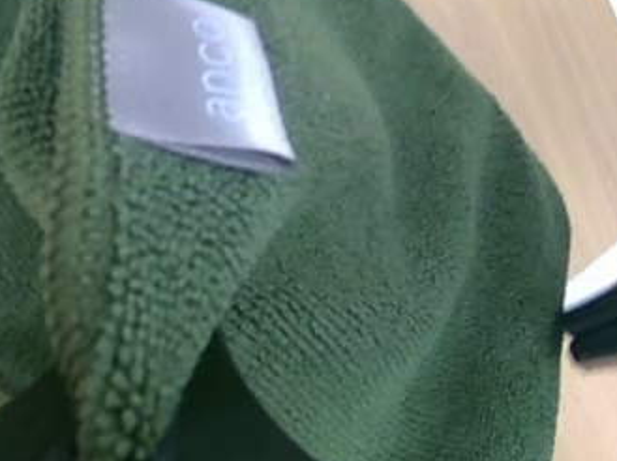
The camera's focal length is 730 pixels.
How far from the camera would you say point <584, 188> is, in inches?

11.5 inches.

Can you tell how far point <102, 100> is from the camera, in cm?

10.2 centimeters.

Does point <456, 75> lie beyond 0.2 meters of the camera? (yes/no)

Yes.

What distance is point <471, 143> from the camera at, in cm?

22.9 centimeters.

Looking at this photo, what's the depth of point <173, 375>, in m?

0.090 meters.

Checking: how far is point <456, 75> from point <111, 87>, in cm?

15.8 centimeters.

